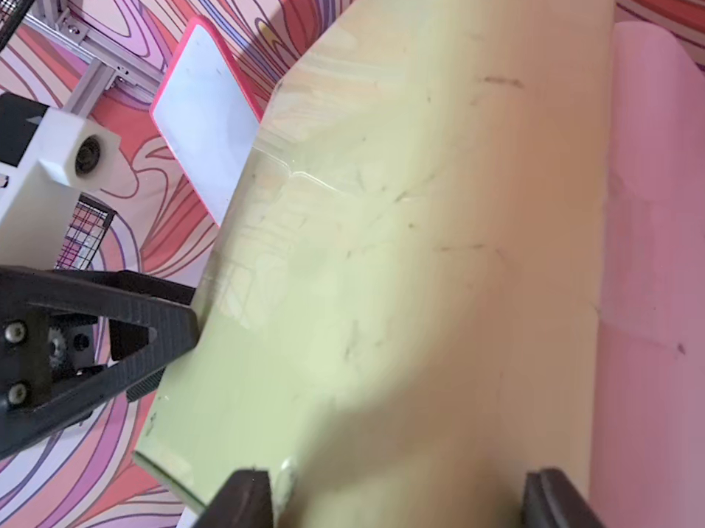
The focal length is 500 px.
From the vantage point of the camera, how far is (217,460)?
0.164 m

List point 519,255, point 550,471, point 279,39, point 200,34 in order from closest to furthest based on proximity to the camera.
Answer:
point 550,471 → point 519,255 → point 200,34 → point 279,39

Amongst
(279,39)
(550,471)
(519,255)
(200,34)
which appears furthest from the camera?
(279,39)

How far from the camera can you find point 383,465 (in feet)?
0.330

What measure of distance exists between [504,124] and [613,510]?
0.091 metres

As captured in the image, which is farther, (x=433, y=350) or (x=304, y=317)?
(x=304, y=317)

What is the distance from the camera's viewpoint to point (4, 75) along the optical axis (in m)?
0.691

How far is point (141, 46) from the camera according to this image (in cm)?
71.3

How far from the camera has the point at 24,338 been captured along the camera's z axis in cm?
21.9

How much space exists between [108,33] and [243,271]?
663mm

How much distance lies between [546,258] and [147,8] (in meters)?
0.641

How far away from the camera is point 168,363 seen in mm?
231

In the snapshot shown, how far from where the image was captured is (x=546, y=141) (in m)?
0.118

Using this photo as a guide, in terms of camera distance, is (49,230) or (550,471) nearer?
(550,471)

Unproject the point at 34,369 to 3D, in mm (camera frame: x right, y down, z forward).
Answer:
(-126, 38, 221)

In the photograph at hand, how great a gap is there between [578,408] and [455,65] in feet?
0.278

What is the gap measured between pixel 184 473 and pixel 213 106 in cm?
32.7

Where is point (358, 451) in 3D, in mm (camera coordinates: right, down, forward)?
(2, 35, 104)

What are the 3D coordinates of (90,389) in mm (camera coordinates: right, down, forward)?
(-106, 47, 224)

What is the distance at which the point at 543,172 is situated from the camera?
0.115 m

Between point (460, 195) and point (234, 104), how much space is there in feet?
1.075

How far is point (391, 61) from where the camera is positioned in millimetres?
157

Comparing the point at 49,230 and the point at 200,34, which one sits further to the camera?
the point at 200,34
